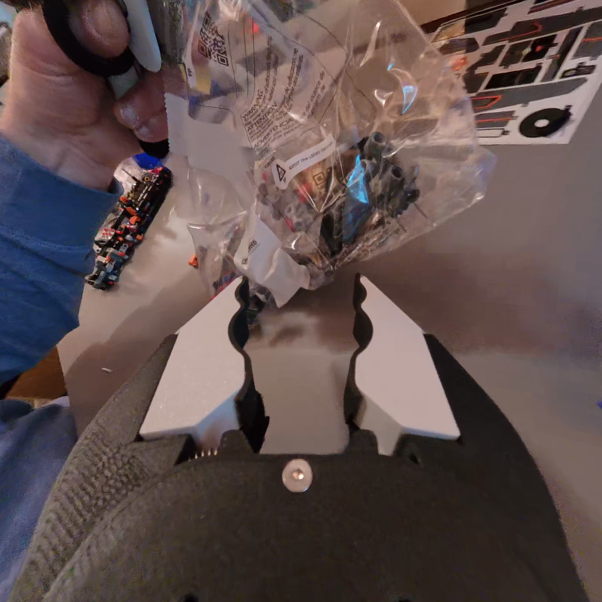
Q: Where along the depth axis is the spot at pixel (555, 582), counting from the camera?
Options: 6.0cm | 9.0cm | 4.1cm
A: 4.1cm
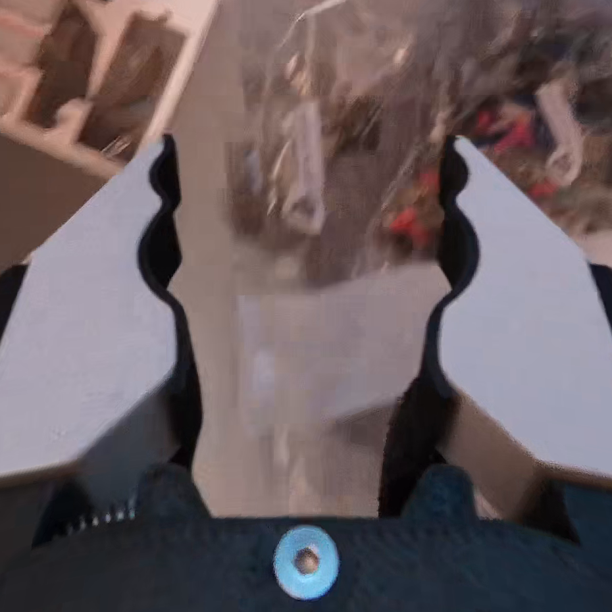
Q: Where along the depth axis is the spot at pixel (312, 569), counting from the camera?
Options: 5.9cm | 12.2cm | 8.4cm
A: 5.9cm
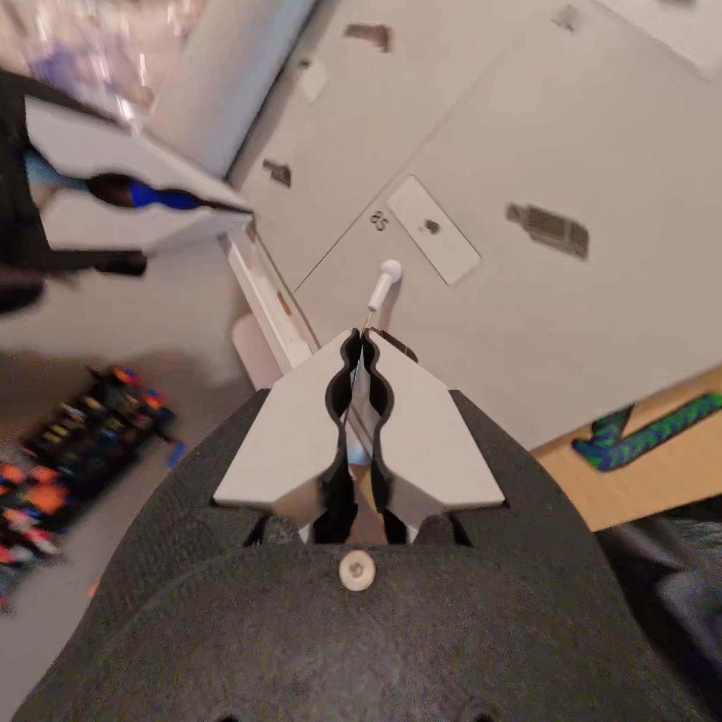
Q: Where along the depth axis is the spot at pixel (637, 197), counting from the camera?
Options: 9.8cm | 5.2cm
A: 9.8cm
